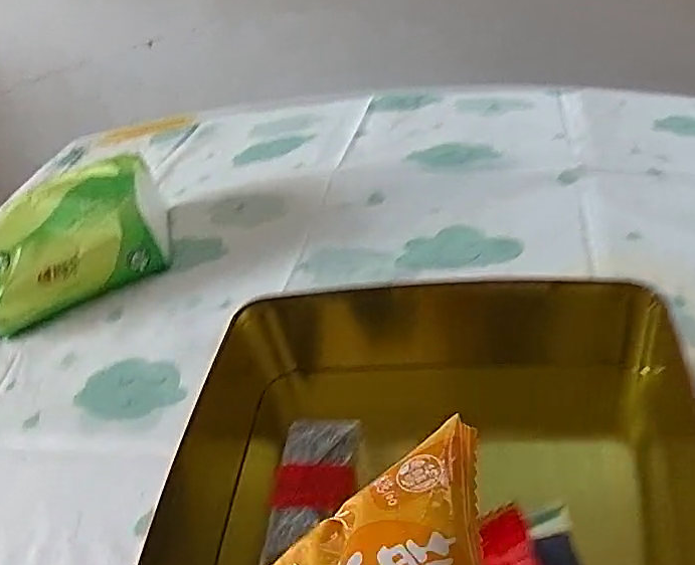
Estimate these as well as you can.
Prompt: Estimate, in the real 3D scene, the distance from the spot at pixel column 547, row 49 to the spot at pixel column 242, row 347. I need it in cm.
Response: 104.6

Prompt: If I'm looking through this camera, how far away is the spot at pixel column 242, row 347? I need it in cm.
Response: 25.6

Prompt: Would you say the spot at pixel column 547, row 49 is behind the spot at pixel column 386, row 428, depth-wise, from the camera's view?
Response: yes

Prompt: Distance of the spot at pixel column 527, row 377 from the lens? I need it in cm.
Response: 26.1

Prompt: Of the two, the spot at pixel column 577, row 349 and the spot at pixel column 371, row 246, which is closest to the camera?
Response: spot at pixel column 577, row 349

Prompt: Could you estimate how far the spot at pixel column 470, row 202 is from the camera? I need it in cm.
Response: 38.6

